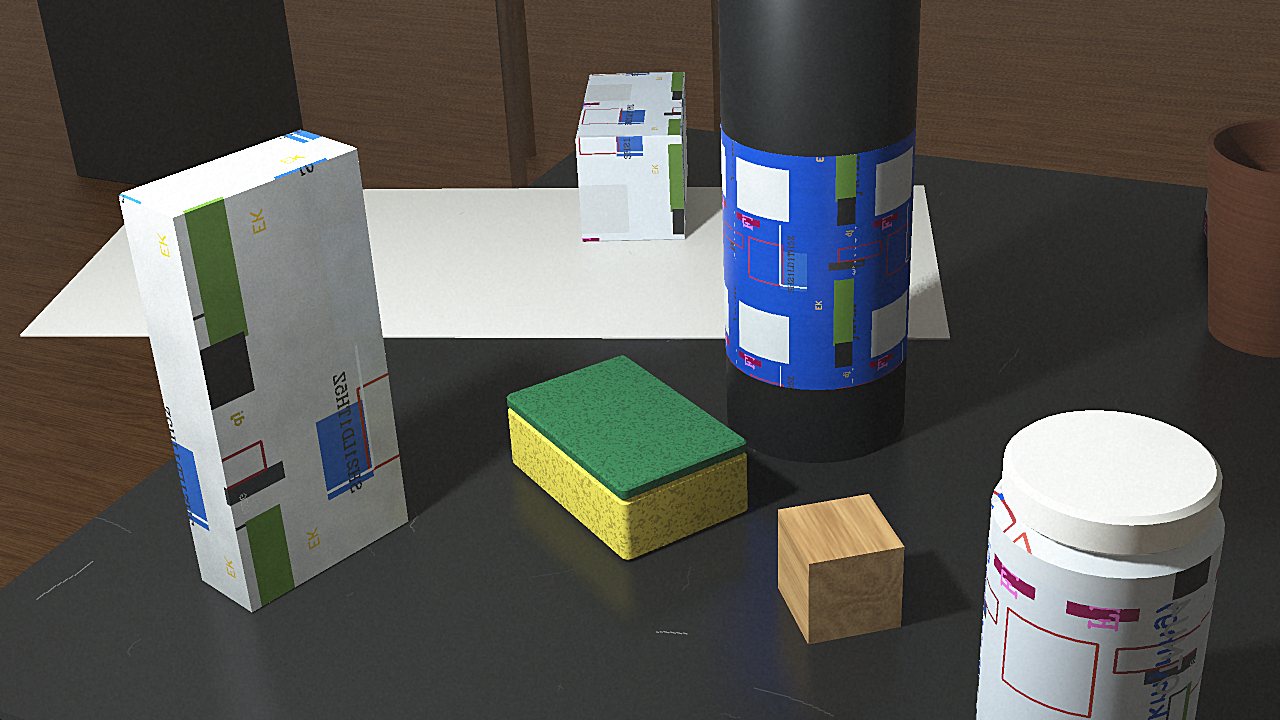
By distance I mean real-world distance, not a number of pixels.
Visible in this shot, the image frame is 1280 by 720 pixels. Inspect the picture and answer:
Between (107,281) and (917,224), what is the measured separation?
50.2 centimetres

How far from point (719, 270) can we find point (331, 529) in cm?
33.8

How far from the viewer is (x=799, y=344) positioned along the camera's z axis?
72.1 centimetres

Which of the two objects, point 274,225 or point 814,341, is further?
point 814,341

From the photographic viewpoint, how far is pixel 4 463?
7.083 feet

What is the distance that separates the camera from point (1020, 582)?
51.4 cm

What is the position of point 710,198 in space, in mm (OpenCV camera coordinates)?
(47, -107, 1040)

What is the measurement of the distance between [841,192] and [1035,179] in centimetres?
40.4

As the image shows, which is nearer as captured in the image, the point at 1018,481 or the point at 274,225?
the point at 1018,481

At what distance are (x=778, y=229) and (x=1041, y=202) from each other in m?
0.372

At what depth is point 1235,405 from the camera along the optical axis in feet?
2.557

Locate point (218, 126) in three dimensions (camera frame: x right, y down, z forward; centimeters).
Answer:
(-81.0, -44.9, 302.8)

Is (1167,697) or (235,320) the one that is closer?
(1167,697)

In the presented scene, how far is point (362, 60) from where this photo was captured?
3704 millimetres

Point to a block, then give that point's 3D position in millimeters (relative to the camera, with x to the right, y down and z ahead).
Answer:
(840, 568), at (79, 82, 617)

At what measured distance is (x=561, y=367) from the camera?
84.5 centimetres

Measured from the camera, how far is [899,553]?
24.44 inches

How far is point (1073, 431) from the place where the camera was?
532 mm
